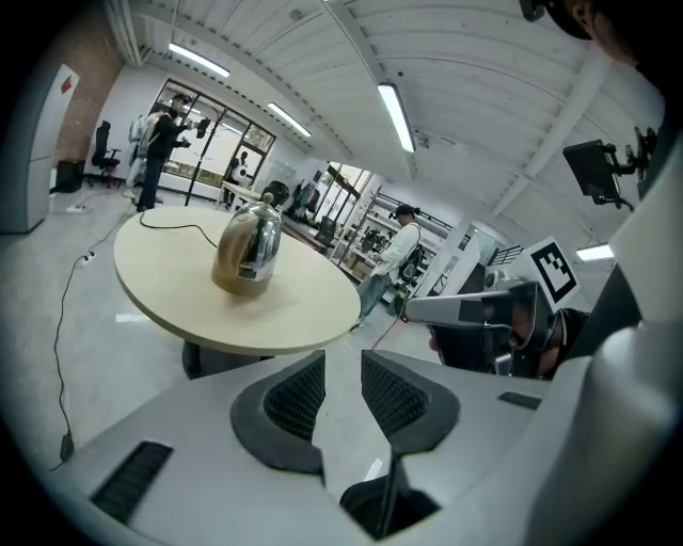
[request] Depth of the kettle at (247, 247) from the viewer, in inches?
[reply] Depth: 12.7 inches.
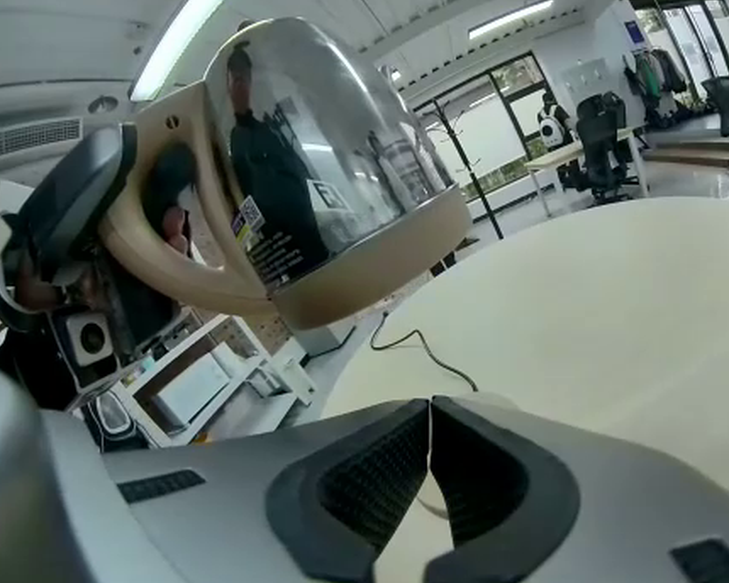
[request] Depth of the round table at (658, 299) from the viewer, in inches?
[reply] Depth: 8.5 inches.
